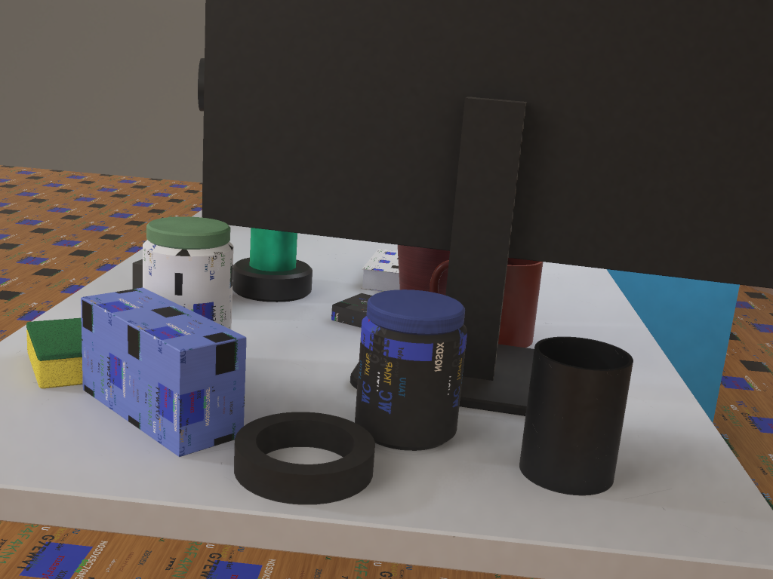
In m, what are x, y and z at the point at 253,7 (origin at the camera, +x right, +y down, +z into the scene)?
(-0.128, -0.272, 0.835)

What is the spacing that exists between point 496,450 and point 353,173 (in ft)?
1.008

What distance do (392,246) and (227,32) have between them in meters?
0.632

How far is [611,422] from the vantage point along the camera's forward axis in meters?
0.657

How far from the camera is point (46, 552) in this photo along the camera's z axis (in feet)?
5.207

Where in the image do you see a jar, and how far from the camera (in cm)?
(411, 369), 69.3 cm

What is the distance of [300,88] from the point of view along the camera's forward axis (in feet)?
2.776

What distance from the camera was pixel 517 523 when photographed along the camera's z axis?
62.1 cm

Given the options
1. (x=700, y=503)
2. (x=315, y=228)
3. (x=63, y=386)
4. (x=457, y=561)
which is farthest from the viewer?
(x=315, y=228)

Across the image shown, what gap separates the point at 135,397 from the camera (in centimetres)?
71.5

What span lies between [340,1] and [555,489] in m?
0.484

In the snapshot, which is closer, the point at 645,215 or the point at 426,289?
the point at 645,215

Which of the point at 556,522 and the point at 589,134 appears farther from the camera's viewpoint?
the point at 589,134

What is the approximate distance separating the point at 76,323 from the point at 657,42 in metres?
0.610

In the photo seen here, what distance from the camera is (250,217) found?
89.1cm

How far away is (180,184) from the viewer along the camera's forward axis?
535.9cm

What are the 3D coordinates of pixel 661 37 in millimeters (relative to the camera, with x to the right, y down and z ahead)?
(245, -225, 773)

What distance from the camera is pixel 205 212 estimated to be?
0.899 meters
